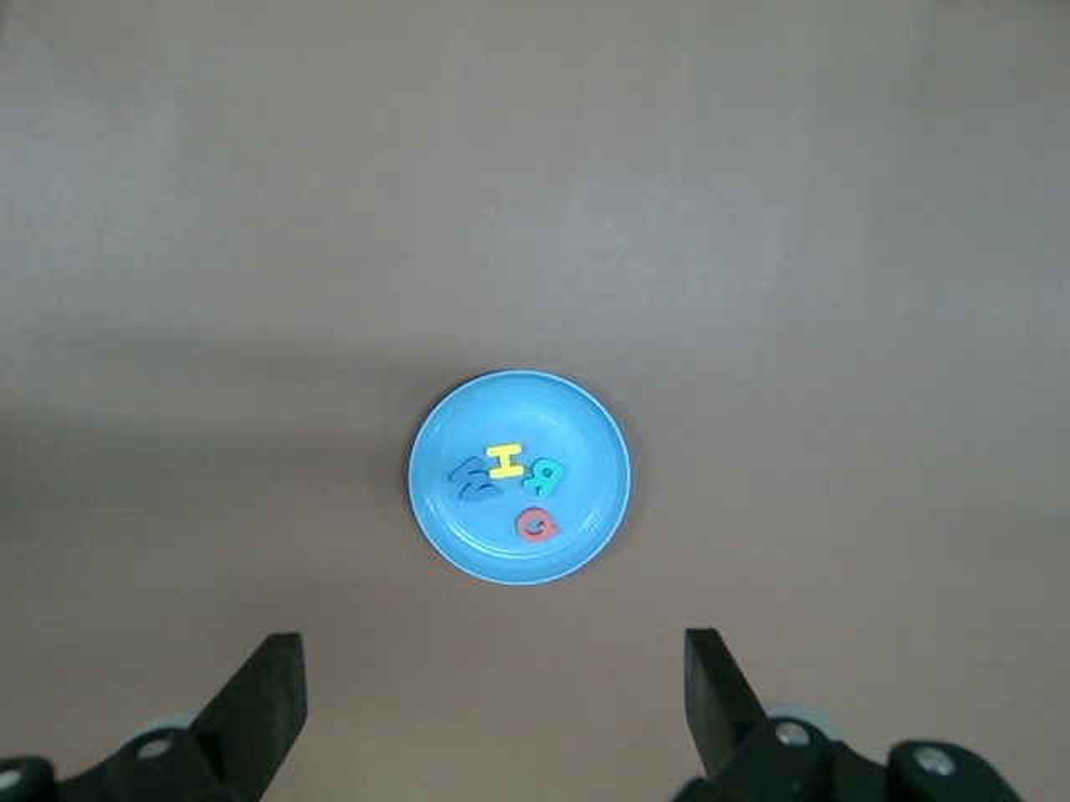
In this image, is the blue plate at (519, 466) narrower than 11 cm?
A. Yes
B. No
B.
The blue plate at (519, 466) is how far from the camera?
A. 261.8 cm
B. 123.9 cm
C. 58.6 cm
C.
